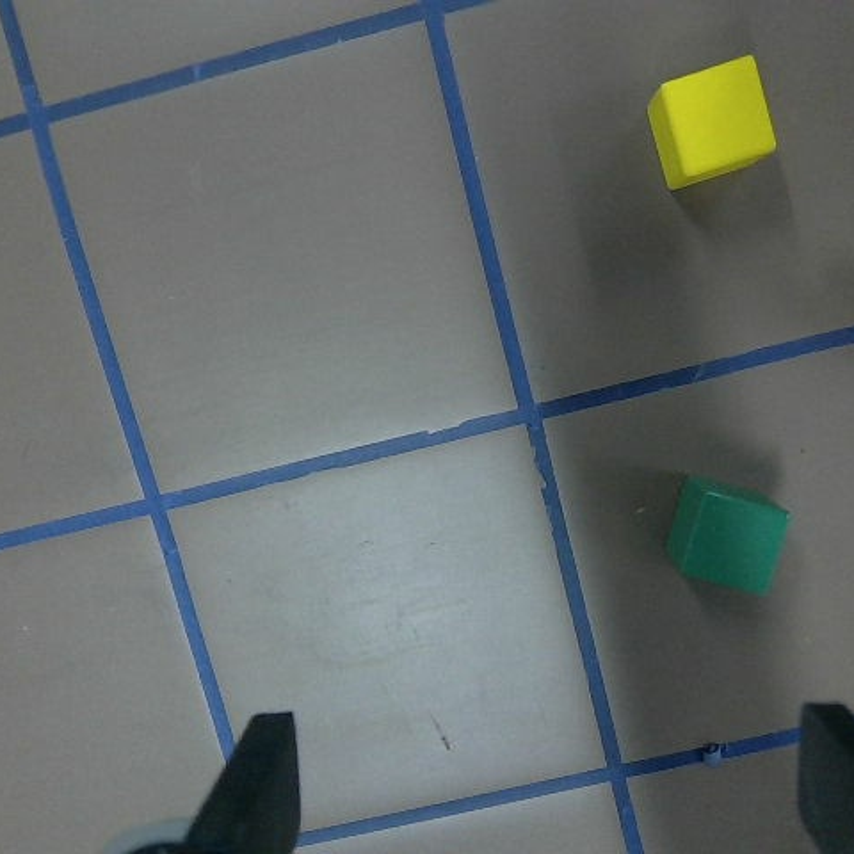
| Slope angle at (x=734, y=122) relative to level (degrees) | 2 |
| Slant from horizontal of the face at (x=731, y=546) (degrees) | 4 |
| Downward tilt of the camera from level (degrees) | 80 |
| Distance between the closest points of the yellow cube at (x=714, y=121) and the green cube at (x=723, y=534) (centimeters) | 16.1 |
